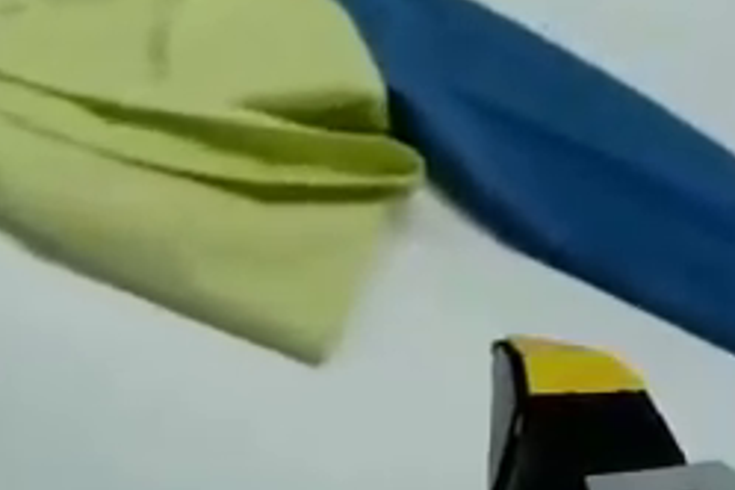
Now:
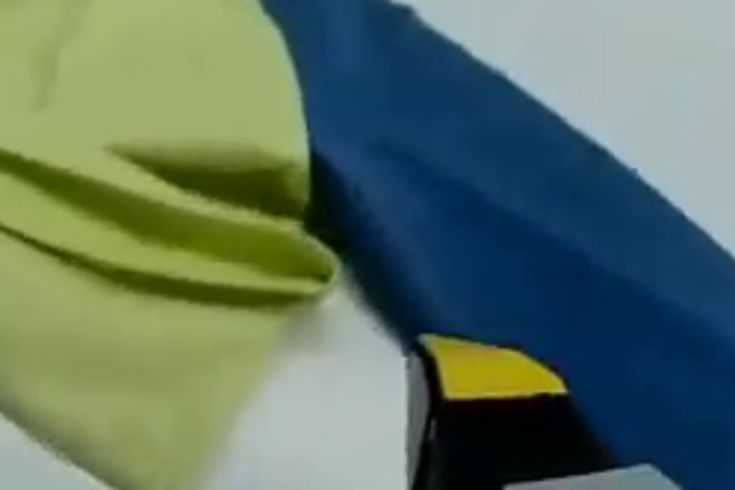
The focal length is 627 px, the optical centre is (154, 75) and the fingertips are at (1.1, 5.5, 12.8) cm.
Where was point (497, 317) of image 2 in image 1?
[556, 205]
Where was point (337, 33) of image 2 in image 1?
[389, 3]
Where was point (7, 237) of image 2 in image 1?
[166, 174]
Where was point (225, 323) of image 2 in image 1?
[343, 215]
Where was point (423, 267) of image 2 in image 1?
[489, 169]
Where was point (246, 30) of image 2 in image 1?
[313, 6]
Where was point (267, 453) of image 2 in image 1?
[390, 313]
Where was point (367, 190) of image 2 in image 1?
[434, 114]
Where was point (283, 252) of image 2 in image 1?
[378, 157]
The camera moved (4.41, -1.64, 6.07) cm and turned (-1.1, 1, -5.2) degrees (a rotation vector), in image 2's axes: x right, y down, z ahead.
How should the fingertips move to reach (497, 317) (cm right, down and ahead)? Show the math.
In image 1: (556, 205)
Lens distortion: too large to triangulate
Depth ≈ 16.5 cm
Right of the camera ≈ 10.8 cm
Down from the camera ≈ 7.6 cm
From the fingertips = (right, down, depth) - fingertips = (10.8, 7.6, 16.5) - (1.1, 5.5, 12.8) = (9.7, 2.1, 3.7) cm
If I closed now, would that point be between the fingertips? no
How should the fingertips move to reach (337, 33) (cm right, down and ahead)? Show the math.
In image 1: (389, 3)
Lens distortion: too large to triangulate
Depth ≈ 26.9 cm
Right of the camera ≈ 8.1 cm
Down from the camera ≈ -1.9 cm
From the fingertips = (right, down, depth) - fingertips = (8.1, -1.9, 26.9) - (1.1, 5.5, 12.8) = (7.0, -7.4, 14.1) cm
If I closed now, would that point be between the fingertips? no
